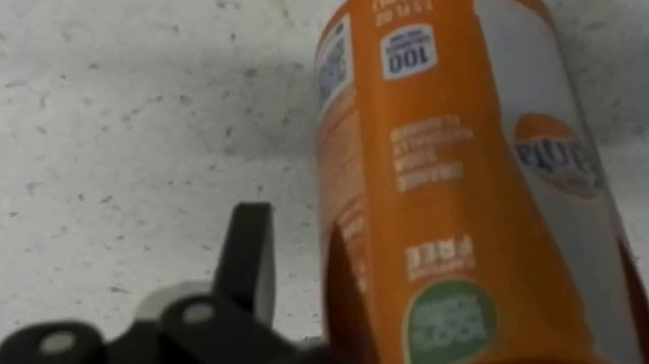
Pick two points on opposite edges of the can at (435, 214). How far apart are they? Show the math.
Actual size ≈ 5.3 cm
Edge pixels: (321, 252), (599, 161)
Size in the image = √((599 - 321)² + (252 - 161)²) = 293 px
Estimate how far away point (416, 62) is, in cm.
15.2
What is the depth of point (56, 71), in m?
0.191
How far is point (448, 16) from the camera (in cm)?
15.8
